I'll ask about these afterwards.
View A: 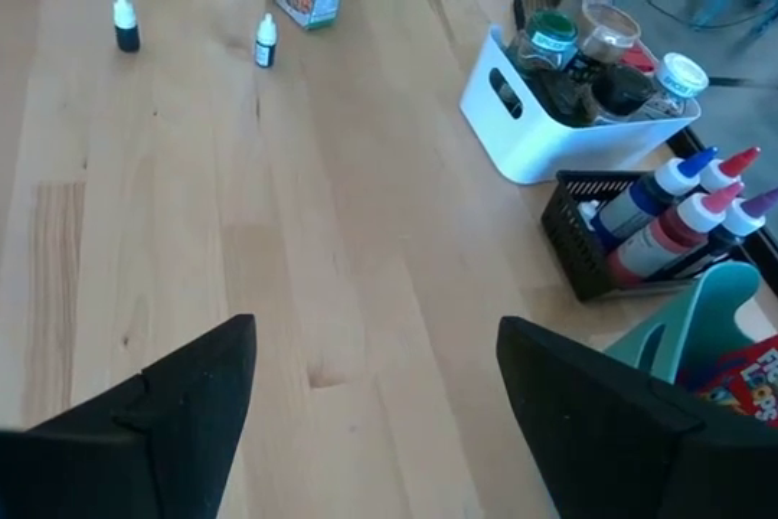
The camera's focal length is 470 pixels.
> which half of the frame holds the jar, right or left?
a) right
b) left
a
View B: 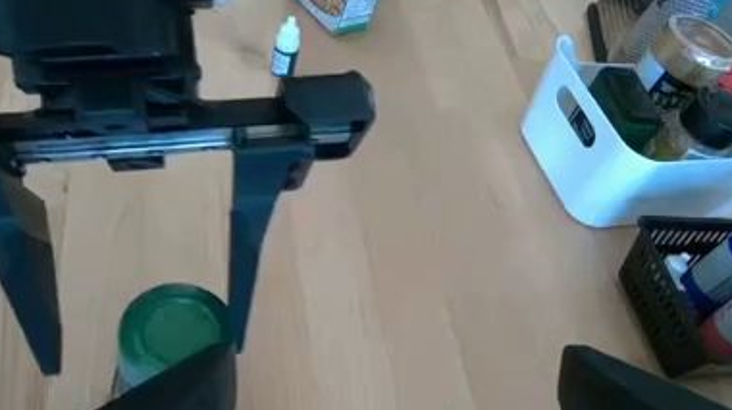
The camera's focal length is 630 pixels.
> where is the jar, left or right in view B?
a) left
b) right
b
